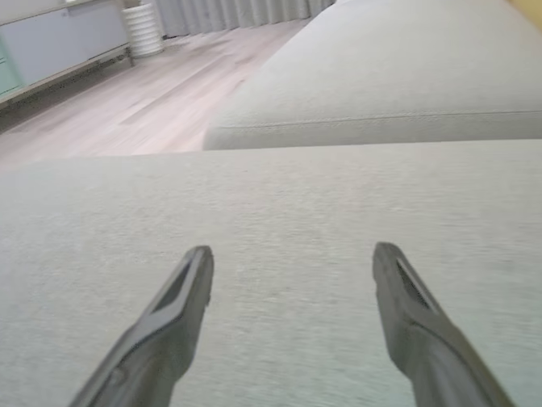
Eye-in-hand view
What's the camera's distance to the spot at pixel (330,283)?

0.21 metres

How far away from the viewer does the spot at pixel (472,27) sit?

0.70 metres

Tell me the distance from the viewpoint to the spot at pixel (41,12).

2.39 metres

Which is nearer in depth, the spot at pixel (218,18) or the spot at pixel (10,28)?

The spot at pixel (10,28)

